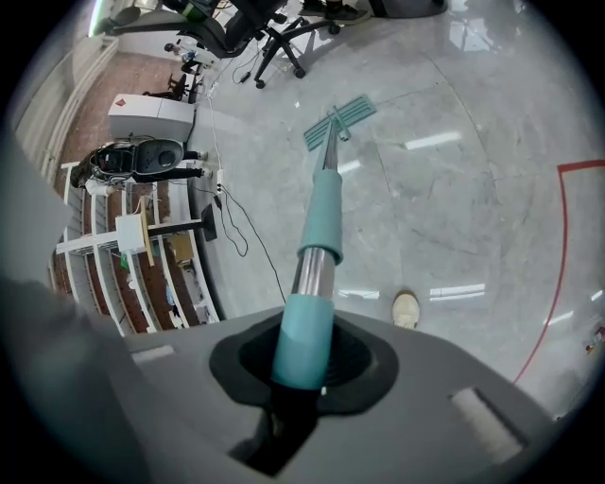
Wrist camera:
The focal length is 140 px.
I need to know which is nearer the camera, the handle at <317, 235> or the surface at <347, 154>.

The handle at <317, 235> is closer to the camera.

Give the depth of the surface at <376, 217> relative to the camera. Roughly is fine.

About 47 centimetres.

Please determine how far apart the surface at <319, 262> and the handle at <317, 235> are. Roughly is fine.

The distance is about 2 centimetres.

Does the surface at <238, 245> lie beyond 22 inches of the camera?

yes

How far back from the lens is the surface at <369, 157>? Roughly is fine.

It's about 44 centimetres away.

